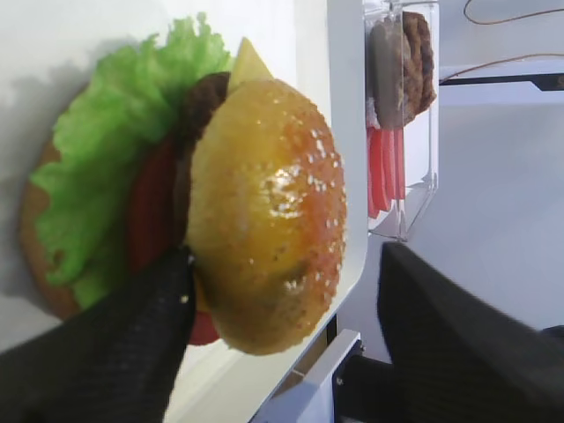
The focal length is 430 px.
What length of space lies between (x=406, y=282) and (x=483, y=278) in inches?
73.89

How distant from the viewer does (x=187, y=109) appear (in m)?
0.136

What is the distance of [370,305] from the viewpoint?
80.37 inches

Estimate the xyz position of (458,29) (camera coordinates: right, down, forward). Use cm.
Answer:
(58.6, -54.1, 145.7)

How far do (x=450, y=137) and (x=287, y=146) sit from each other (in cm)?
168.8

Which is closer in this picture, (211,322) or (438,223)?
(211,322)

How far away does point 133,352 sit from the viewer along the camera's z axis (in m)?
0.077

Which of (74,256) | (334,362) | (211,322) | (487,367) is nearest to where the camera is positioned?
(487,367)

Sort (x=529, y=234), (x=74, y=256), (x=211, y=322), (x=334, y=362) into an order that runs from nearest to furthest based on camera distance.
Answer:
(x=74, y=256)
(x=211, y=322)
(x=334, y=362)
(x=529, y=234)

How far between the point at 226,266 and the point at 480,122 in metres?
1.690

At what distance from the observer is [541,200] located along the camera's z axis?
5.199 ft

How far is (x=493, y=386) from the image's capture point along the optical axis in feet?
0.202

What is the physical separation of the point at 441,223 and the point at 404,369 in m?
1.795

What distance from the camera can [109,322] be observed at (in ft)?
0.253

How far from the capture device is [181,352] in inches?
4.37

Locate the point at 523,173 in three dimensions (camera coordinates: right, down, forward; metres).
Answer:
(0.875, -0.066, 1.584)

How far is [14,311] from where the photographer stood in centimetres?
12.9

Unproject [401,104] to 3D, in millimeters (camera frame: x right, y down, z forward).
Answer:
(86, -63, 314)

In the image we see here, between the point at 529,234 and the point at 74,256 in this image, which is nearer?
the point at 74,256

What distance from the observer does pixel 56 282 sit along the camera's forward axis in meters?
0.117

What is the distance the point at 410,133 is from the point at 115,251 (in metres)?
0.353

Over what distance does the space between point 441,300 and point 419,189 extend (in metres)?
0.391
